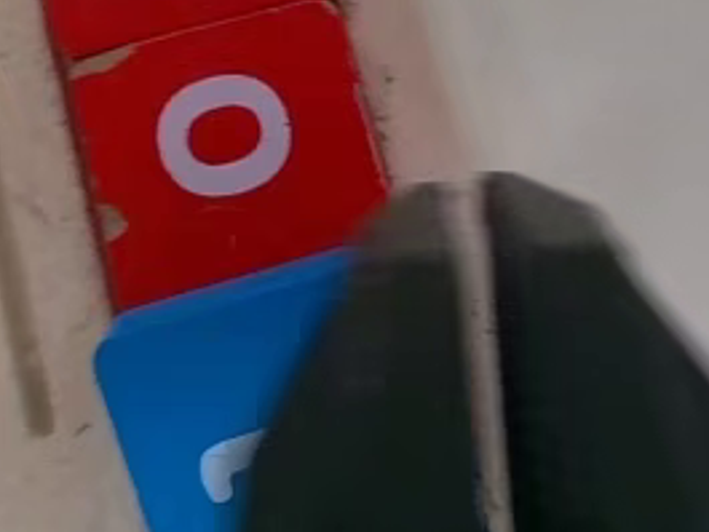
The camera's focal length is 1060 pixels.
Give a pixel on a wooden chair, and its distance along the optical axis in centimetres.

not in this picture

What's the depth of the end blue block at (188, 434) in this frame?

about 10.4 centimeters

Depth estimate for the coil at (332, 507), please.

coil not found

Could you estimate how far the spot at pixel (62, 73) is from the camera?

about 11.3 centimeters

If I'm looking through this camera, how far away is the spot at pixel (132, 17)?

about 11.0 centimeters

